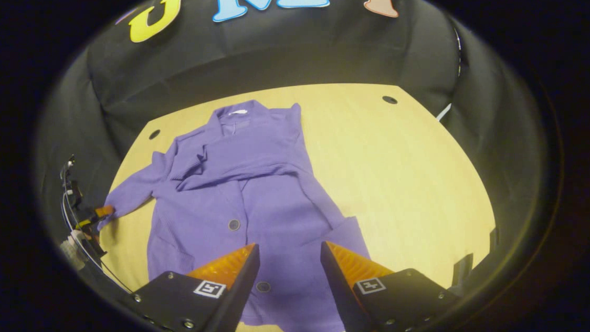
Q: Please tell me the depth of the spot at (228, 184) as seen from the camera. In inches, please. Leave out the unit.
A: 12
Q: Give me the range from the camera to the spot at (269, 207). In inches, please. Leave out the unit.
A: 10
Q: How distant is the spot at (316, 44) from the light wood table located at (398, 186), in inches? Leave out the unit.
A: 21
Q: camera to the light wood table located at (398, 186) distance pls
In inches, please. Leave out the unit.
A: 11
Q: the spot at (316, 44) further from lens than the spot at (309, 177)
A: Yes.
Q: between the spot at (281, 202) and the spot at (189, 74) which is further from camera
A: spot at (189, 74)
